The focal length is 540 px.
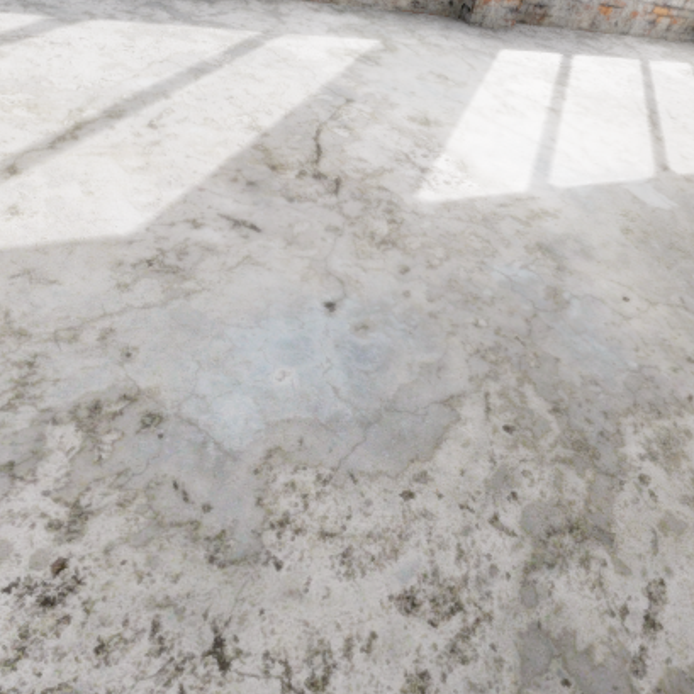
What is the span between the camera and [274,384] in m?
1.92

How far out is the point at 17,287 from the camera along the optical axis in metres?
2.02

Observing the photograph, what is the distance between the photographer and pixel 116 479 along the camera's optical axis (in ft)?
5.36

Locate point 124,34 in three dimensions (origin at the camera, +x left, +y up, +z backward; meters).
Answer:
(1.38, 1.99, -3.50)

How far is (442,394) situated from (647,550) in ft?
2.77

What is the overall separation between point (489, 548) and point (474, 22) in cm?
536

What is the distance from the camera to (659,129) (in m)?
4.32

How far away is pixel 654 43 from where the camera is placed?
6417 mm

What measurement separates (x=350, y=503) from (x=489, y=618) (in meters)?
0.50

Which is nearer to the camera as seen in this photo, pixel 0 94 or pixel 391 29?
pixel 0 94

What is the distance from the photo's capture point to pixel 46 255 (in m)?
2.15

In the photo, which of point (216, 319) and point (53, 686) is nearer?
point (53, 686)

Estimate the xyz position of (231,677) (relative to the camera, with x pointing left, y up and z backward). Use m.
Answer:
(0.25, -0.76, -1.36)

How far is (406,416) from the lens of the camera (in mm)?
1919

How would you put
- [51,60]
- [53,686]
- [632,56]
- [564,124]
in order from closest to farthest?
[53,686], [51,60], [564,124], [632,56]

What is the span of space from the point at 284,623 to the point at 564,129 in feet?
12.7

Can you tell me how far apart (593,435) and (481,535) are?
0.66 m

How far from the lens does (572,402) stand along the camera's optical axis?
6.83 feet

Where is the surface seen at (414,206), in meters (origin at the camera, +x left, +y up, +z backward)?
(-0.37, 0.76, -2.81)

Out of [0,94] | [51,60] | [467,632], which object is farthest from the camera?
[51,60]

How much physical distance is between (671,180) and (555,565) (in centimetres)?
327

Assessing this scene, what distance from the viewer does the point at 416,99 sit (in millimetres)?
3727

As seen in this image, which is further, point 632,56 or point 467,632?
point 632,56
